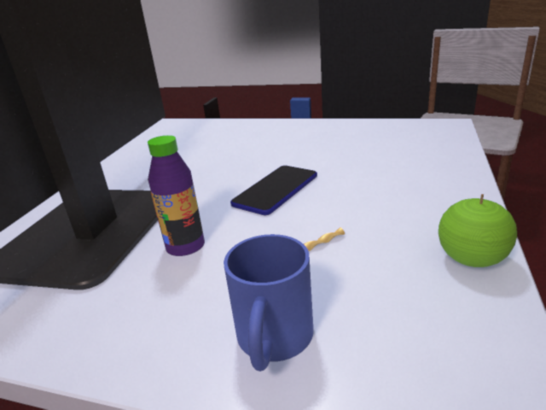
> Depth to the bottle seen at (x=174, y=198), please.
45.2 centimeters
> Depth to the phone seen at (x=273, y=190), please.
60.0 centimeters
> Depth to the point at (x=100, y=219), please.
53.0 centimeters
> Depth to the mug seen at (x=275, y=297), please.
31.0 centimeters
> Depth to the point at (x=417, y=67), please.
229.9 centimeters
